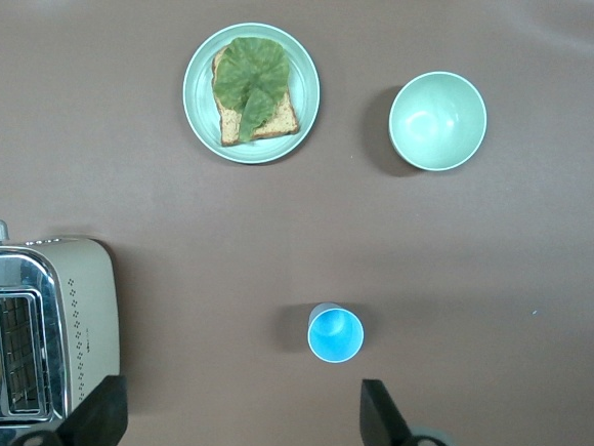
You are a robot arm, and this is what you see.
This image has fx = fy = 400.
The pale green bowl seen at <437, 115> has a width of 13.2 centimeters.
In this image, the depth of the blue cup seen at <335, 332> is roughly 61.3 centimeters.
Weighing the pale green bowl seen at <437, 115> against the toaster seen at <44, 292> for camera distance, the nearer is the toaster.
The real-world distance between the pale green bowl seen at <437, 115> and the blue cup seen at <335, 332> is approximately 36.0 centimeters.
